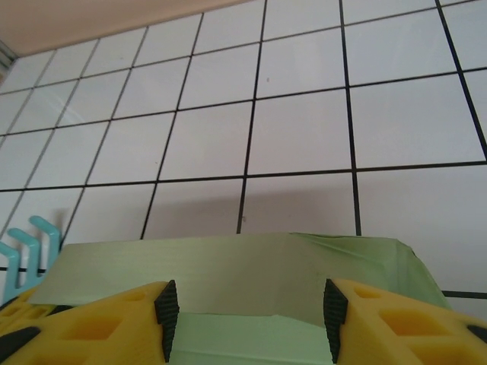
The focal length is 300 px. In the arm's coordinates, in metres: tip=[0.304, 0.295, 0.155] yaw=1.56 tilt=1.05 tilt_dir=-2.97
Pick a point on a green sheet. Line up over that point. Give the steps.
Green sheet: at (228, 262)
Going straight down, the gripper lands at: (269, 309)
Error right in the picture ≈ -0.019 m
Error up in the picture ≈ 0.021 m
Picture right, in the arm's axes = (cos(yaw), sin(yaw)) = (cos(1.56), sin(1.56)) = (0.011, 1.000)
Picture up, in the arm's axes = (-sin(yaw), cos(yaw)) = (-1.000, 0.011)
Move = error right × picture right + error up × picture up = -0.019 × (0.011, 1.000) + 0.021 × (-1.000, 0.011) = (-0.021, -0.019) m
Target = tip + move = (0.304, 0.295) + (-0.021, -0.019) = (0.283, 0.276) m
Distance to move = √((-0.021)² + (-0.019)²) = 0.028 m
Lined up to begin with (within 0.02 m)? 0.028 ≥ 0.02, so no
